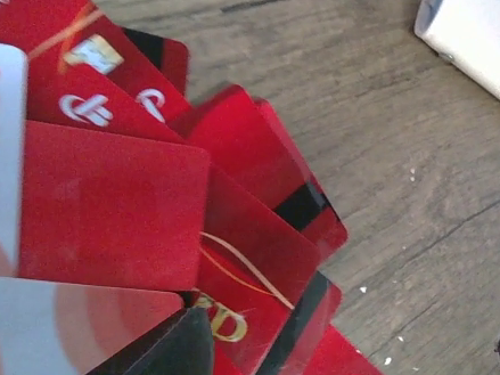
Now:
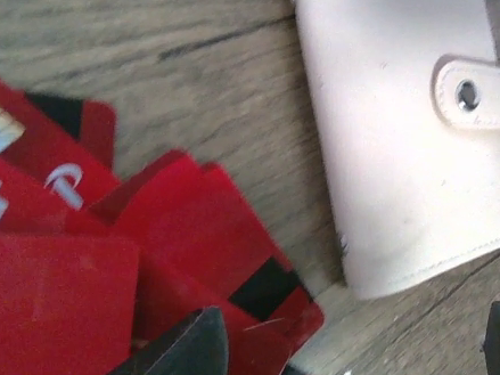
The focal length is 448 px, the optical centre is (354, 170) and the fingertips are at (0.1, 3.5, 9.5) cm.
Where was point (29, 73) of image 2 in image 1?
[125, 14]
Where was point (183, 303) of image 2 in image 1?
[240, 208]
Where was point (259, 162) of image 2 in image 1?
[297, 105]
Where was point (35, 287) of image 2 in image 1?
[134, 178]
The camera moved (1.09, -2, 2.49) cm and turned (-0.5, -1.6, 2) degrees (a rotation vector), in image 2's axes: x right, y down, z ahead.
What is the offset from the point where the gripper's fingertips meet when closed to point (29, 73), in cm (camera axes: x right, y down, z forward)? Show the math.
In image 1: (125, 14)
Lens distortion: small
Corrected for the turn = (125, 14) rotated by (0.5, 1.6, -2) degrees = (135, 20)
Shift in x = 135 - 29 = 106 px
Pixels from centre = 135 - 354 = -219 px
Depth = (focal length * move right - pixels from centre * move ahead) / shift = (448 * 1.09 - (-219) * 2.49) / 106 = (488.32 - (-545.31)) / 106 = 1033.63 / 106 = 9.8 cm
Right of the camera = (x - centre x) * depth / focal length = (29 - 354) * 9.8 / 448 = -7.1 cm
Down from the camera = (y - centre y) * depth / focal length = (73 - 170) * 9.8 / 448 = -2.1 cm
Offset = (right, down, depth) - fingertips = (-7.1, -2.1, 9.8) - (0.1, 3.5, 9.5) = (-7.2, -5.6, 0.3) cm
Would the fingertips close on that exact spot? no
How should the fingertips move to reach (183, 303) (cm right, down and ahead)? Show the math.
In image 1: (240, 208)
Lens distortion: small
Corrected for the turn = (240, 208) rotated by (0.5, 1.6, -2) degrees = (255, 208)
Shift in y = 208 - 303 = -95 px
Pixels from centre = 208 - 170 = 38 px
Depth = (focal length * move down - pixels from centre * move ahead) / shift = (448 * (-2) - 38 * 2.49) / (-95) = (-896 - 94.62) / (-95) = -990.62 / (-95) = 10.4 cm
Right of the camera = (x - centre x) * depth / focal length = (183 - 354) * 10.4 / 448 = -4.0 cm
Down from the camera = (y - centre y) * depth / focal length = (303 - 170) * 10.4 / 448 = 3.1 cm
Offset = (right, down, depth) - fingertips = (-4.0, 3.1, 10.4) - (0.1, 3.5, 9.5) = (-4.1, -0.4, 0.9) cm
Would the fingertips close on that exact spot? maybe
